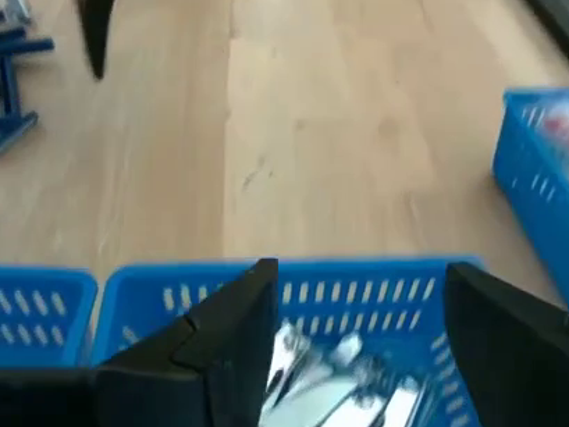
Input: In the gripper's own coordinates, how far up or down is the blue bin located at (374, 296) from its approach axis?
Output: down by 0.055 meters
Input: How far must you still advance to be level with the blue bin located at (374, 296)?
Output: 0.077 meters
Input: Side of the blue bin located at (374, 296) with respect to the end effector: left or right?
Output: right
